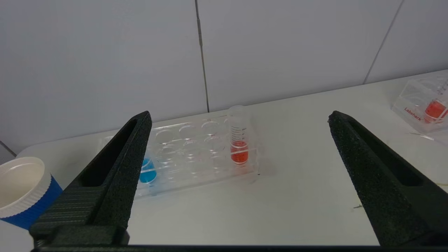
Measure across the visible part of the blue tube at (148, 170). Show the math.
True size ≈ 3.8 cm
Edges: (146, 183), (151, 159)
Apparent size = √((151 − 146)² + (183 − 159)²) = 25 px
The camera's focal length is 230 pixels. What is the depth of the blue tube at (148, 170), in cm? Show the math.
Depth = focal length × true size / apparent size = 230 × 3.8 / 25 = 35.0 cm
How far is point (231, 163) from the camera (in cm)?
40.8
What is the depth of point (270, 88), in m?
0.513
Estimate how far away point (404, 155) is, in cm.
40.1
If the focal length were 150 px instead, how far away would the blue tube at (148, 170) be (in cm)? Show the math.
Depth = focal length × true size / apparent size = 150 × 3.8 / 25 = 22.8 cm
